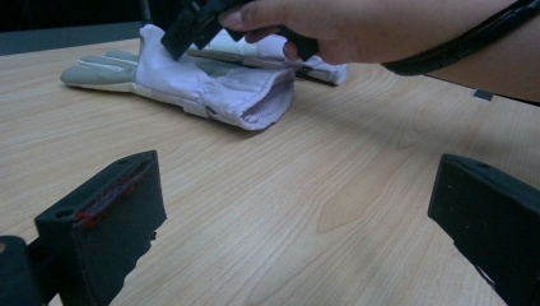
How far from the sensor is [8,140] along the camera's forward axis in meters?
0.215

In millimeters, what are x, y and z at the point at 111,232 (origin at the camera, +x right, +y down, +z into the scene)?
(-37, 18, 64)

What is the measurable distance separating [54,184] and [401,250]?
221 mm

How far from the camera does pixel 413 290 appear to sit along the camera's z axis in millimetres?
138

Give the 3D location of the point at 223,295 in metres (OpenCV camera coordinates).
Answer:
(-0.022, 0.067, 0.129)

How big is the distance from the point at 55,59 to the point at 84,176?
11.39 inches

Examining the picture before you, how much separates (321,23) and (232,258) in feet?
0.616

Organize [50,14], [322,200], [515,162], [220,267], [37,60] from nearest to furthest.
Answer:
[220,267], [322,200], [515,162], [37,60], [50,14]

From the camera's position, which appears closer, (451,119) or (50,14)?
(451,119)

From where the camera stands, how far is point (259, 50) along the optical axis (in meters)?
0.370

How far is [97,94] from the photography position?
0.294 m

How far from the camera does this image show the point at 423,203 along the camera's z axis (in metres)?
0.191

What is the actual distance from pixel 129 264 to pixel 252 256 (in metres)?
0.086

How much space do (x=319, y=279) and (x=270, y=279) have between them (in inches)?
0.97

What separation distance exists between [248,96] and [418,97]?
23.1cm

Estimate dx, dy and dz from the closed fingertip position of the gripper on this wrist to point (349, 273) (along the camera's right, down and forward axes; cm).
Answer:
(3.2, 5.5, 2.9)

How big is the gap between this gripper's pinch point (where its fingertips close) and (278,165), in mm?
101

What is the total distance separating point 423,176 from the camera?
0.707ft

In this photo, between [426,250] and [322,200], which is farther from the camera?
[322,200]

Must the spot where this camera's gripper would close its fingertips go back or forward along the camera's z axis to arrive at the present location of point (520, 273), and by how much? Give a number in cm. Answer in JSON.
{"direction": "back", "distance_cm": 5.0}

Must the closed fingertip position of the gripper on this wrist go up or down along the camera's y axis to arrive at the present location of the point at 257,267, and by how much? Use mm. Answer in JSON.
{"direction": "down", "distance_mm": 51}

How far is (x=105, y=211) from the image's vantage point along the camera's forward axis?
61 millimetres

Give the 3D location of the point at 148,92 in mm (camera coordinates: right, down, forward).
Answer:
(-121, -60, 274)

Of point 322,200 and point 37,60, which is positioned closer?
point 322,200

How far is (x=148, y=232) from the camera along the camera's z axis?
8.0cm

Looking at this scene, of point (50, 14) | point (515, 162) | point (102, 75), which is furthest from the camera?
point (50, 14)

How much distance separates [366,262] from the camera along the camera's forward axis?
0.490ft
